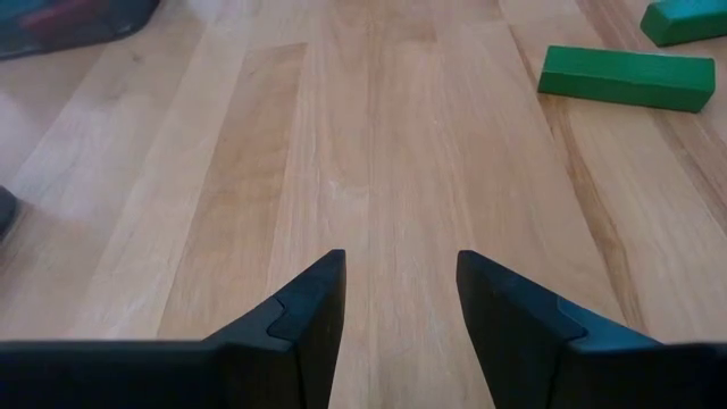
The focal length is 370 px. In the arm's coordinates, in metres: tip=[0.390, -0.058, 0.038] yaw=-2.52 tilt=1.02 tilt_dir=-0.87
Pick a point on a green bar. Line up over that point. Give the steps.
Green bar: pixel (632, 78)
Spot straight below the gripper: (407, 326)
Offset right in the image ≈ 0.119 m
Offset up in the image ≈ 0.108 m
Image right, in the arm's axes = (cos(yaw), sin(yaw)) = (cos(-2.52), sin(-2.52)) = (-0.813, -0.582)
Image up, in the arm's axes = (-sin(yaw), cos(yaw)) = (0.582, -0.813)
Move = offset right × image right + offset up × image up = 0.119 × (-0.813, -0.582) + 0.108 × (0.582, -0.813) = (-0.034, -0.157) m
New position = tip + move = (0.390, -0.058) + (-0.034, -0.157) = (0.356, -0.215) m
Distance to move = √((-0.034)² + (-0.157)²) = 0.161 m
Already lined up (within 0.02 m)? 0.161 ≥ 0.02, so no
